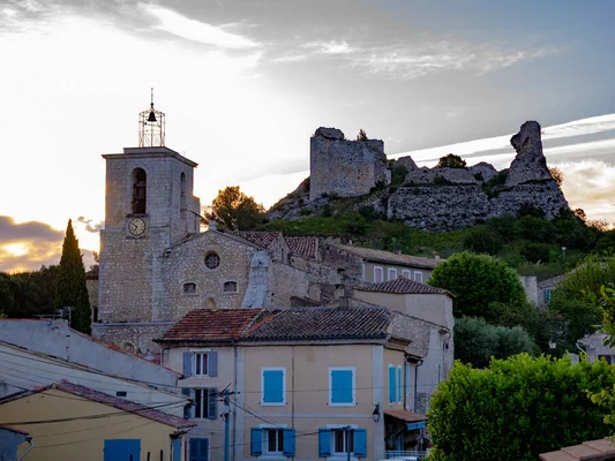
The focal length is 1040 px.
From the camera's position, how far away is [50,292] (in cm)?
6743

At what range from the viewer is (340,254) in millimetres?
67611

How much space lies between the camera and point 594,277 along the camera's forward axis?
6743 centimetres

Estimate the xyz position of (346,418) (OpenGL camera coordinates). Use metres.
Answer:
(1.40, -6.73, -37.12)

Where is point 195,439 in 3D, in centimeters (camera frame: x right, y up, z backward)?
(-408, -764, -3803)

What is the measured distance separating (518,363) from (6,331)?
15933mm

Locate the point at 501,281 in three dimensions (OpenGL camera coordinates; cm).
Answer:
(1181, -313, -6335)

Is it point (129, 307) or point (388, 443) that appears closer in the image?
point (388, 443)

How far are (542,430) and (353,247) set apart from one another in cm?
4743

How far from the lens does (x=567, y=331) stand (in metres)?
58.9

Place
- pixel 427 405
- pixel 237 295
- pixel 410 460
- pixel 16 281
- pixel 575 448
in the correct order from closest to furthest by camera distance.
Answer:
pixel 575 448 → pixel 410 460 → pixel 427 405 → pixel 237 295 → pixel 16 281

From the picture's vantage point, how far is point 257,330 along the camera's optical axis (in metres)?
39.3

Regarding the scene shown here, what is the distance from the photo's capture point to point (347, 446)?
120ft

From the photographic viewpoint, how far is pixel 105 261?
194ft

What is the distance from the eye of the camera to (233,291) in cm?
5469

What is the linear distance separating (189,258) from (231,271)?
9.96 ft

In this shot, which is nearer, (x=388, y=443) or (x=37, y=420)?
(x=37, y=420)

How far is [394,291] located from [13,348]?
23.3 meters

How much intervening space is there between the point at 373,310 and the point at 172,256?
67.7ft

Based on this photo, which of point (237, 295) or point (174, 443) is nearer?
point (174, 443)

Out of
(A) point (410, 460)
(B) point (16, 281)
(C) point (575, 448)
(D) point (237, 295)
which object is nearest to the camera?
(C) point (575, 448)

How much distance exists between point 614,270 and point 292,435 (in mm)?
35933

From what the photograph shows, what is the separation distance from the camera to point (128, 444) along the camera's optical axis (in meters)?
29.1
